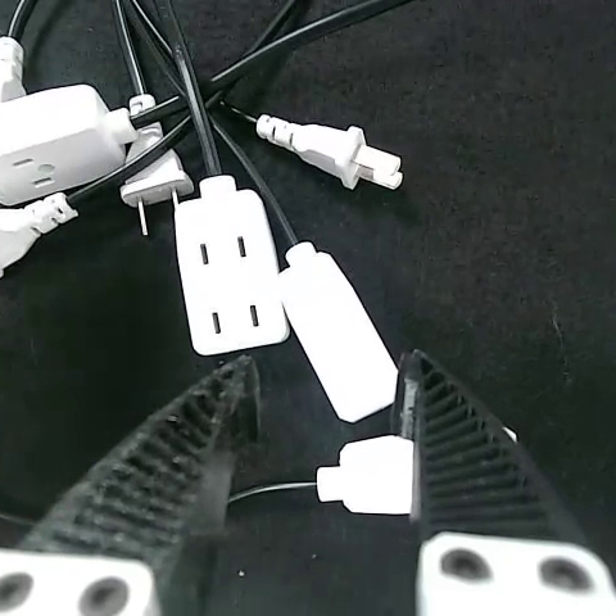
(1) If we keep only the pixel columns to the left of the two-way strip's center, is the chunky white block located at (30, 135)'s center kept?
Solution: Yes
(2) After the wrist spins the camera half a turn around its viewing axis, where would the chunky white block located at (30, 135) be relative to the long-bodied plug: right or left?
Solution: Right
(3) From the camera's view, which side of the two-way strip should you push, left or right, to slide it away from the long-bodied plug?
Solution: Right
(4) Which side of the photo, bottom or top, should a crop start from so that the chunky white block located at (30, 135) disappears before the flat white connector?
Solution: Top
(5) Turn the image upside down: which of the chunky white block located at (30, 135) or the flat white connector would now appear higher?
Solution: The flat white connector
